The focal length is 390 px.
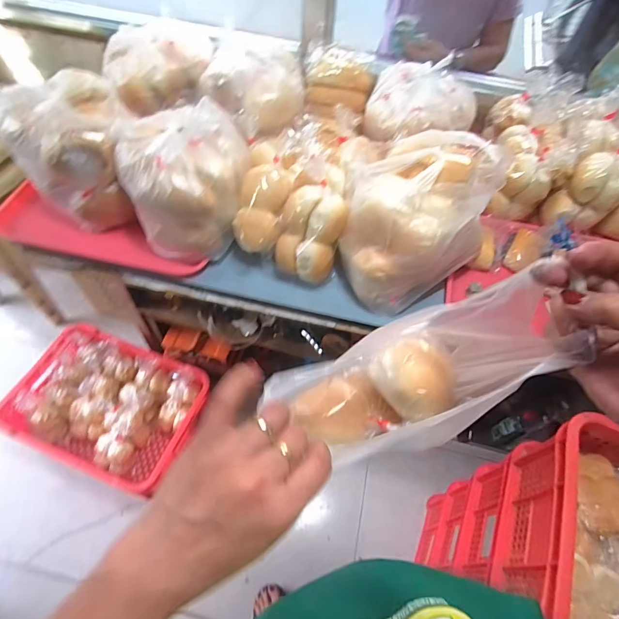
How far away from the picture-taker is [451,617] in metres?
0.23

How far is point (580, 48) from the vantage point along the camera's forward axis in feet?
3.31

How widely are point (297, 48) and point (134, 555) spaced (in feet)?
3.51

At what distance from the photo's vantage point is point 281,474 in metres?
0.24

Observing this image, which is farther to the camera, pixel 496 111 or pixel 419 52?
pixel 419 52

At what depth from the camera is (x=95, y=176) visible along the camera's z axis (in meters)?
0.66

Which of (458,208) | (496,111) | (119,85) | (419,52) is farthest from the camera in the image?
(419,52)

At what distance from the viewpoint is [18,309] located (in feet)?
5.12

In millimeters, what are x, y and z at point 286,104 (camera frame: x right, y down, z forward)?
(-49, -427, 808)

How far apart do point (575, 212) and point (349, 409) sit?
68.7 centimetres

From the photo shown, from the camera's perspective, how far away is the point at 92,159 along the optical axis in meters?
0.65

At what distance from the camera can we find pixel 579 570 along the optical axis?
20.75 inches

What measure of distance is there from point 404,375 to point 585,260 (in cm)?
15.9

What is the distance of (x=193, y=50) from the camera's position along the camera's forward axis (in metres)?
0.84

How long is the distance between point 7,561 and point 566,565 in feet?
4.97

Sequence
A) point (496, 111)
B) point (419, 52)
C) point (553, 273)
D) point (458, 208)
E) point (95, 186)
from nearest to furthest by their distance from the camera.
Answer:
point (553, 273)
point (458, 208)
point (95, 186)
point (496, 111)
point (419, 52)

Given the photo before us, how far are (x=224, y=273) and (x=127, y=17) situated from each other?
0.88 metres

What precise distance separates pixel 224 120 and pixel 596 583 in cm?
87.3

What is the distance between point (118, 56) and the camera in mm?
788

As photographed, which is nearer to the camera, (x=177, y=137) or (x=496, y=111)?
(x=177, y=137)

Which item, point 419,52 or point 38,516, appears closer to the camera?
point 419,52

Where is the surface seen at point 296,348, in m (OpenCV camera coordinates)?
(-0.038, 0.111, 1.090)

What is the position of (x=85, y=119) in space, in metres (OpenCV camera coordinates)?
(-0.378, -0.321, 0.655)
